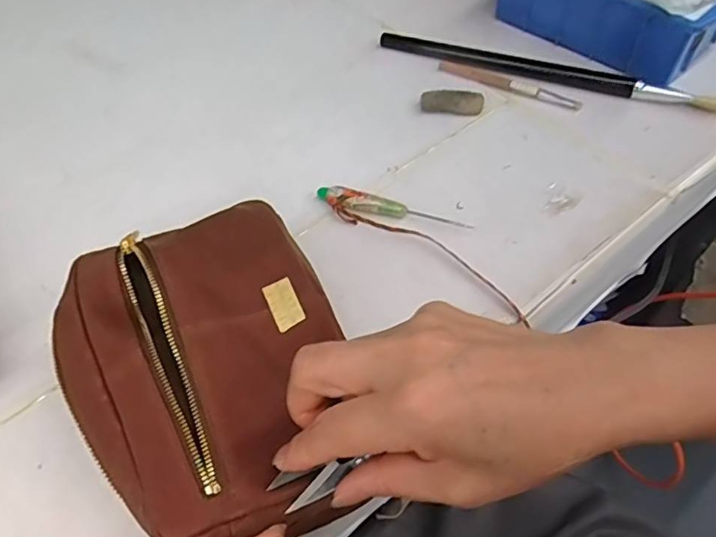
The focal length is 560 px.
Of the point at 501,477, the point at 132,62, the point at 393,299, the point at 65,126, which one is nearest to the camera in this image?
the point at 501,477

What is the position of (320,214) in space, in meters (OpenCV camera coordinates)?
(-0.028, -0.040, 0.421)

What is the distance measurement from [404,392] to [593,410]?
0.242ft

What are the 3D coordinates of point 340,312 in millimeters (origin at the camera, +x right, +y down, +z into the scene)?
(-12, 30, 376)

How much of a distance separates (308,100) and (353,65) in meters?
0.064

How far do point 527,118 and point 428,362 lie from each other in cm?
33.7

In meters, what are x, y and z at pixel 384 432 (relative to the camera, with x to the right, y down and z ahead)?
(0.009, 0.059, 0.198)

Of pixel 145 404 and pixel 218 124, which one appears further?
pixel 218 124

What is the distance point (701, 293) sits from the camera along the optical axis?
87.9 centimetres

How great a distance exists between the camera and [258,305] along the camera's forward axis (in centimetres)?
29.5

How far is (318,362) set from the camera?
0.713 feet

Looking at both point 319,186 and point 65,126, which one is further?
point 65,126

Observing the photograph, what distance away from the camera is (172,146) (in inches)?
18.81

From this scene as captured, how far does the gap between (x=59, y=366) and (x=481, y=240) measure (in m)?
0.267

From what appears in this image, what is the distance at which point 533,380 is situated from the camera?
0.681ft

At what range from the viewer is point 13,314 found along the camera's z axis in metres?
0.381

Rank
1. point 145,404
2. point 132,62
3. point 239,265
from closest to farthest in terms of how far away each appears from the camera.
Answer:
point 145,404, point 239,265, point 132,62

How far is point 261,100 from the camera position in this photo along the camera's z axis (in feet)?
1.662

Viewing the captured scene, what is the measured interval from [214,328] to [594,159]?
31.7 centimetres

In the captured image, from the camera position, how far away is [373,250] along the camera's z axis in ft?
1.302

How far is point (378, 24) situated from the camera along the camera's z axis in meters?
0.577

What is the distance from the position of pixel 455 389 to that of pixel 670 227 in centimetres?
39.4

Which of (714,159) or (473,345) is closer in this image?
(473,345)
